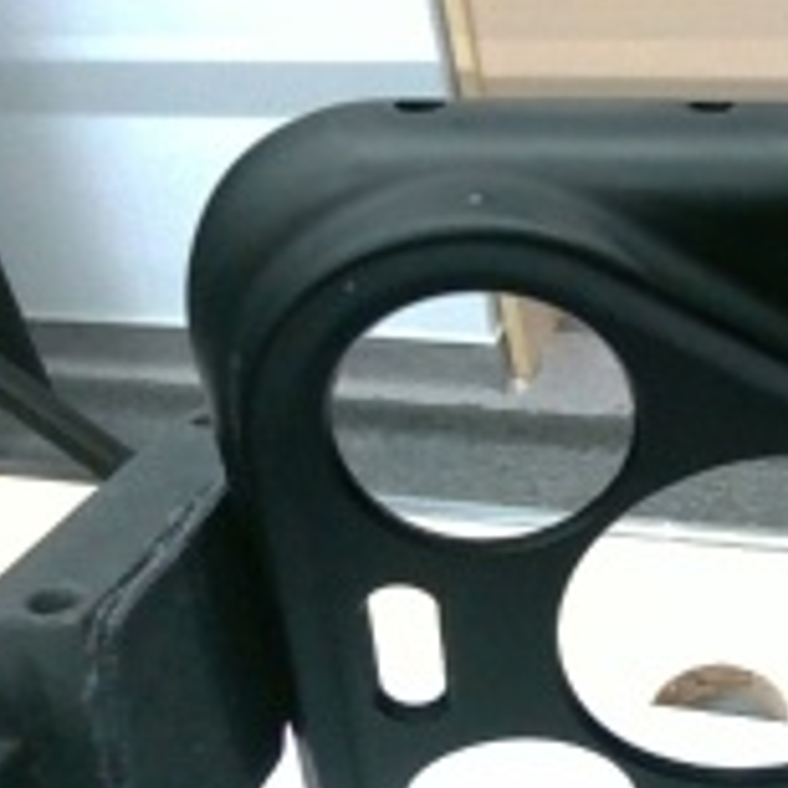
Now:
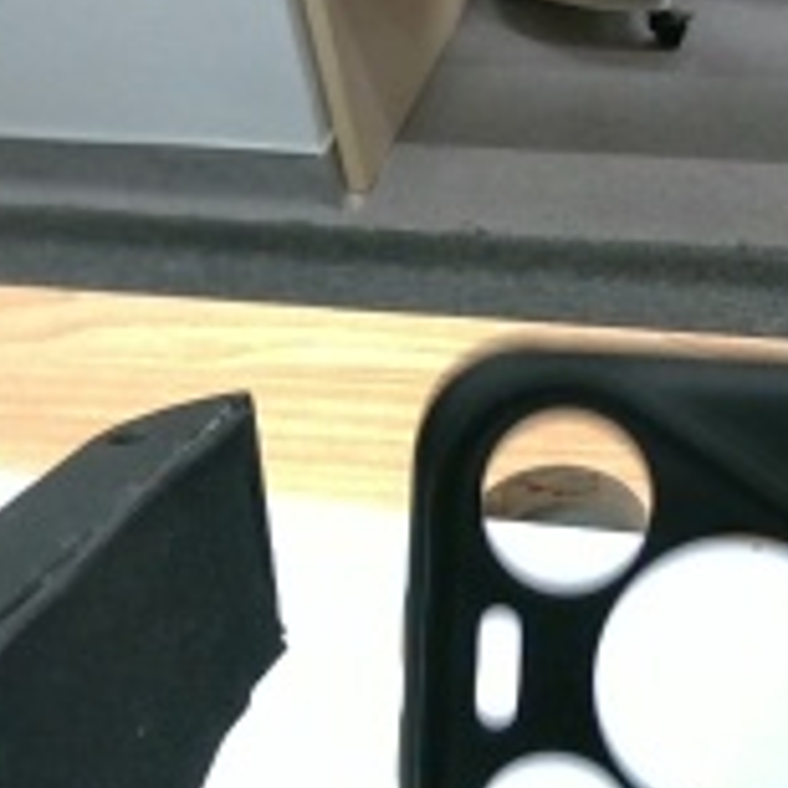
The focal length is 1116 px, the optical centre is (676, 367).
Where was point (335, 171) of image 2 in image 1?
[503, 358]
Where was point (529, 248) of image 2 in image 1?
hidden
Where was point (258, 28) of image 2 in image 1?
hidden
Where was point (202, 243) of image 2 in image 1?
[385, 422]
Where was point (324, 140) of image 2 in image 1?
[496, 331]
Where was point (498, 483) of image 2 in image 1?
[670, 676]
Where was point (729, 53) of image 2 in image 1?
out of view
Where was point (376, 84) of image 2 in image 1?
hidden
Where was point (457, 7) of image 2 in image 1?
hidden
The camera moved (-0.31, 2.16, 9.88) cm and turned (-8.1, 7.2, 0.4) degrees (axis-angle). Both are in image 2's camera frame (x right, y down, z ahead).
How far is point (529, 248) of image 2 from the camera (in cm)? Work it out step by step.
In image 1: hidden, so can't triangulate
Depth by eye ≈ 142.3 cm
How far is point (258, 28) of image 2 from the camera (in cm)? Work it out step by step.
In image 1: hidden, so can't triangulate
Depth by eye ≈ 133.1 cm
